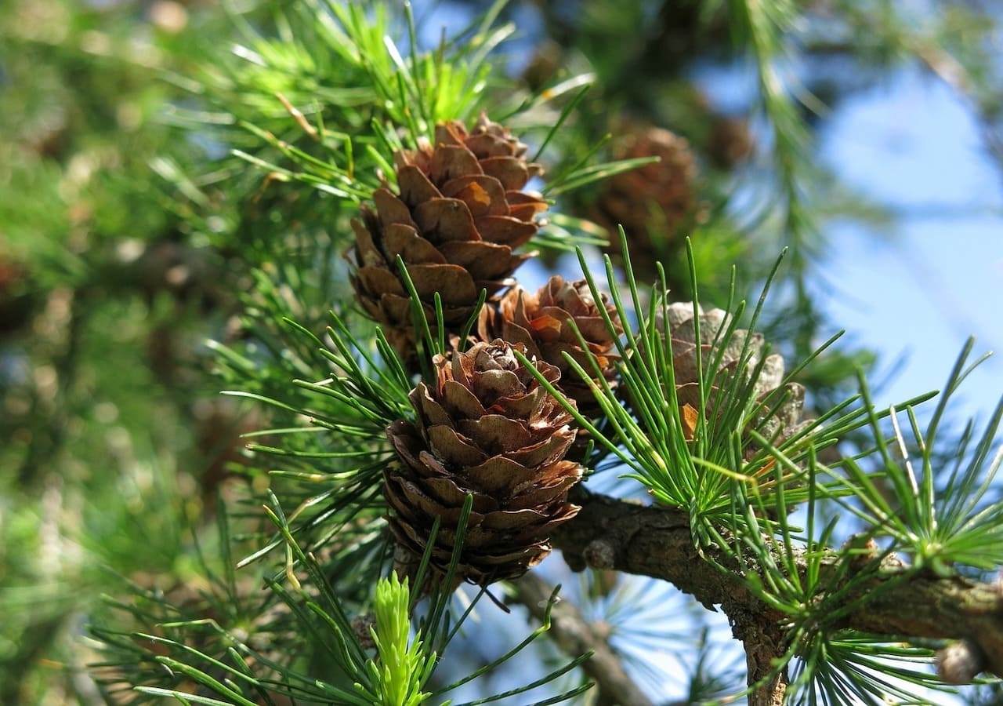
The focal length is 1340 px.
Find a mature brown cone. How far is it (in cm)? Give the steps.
Location: (483, 463)
Edges: (465, 577), (501, 340)
Apparent size = sqrt((501 - 465)**2 + (577 - 340)**2) = 240 px
True size ~ 2.9 cm
Distance = focal length * true size / apparent size = 1340 * 2.9 / 240 = 16.2 cm
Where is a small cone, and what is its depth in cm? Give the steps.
Location: (444, 228)
Edges: (380, 322), (511, 136)
Apparent size = sqrt((511 - 380)**2 + (322 - 136)**2) = 228 px
True size ~ 3.2 cm
Distance = focal length * true size / apparent size = 1340 * 3.2 / 228 = 18.8 cm
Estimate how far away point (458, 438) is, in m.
0.162
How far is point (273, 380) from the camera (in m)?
0.210
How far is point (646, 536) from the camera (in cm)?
17.6
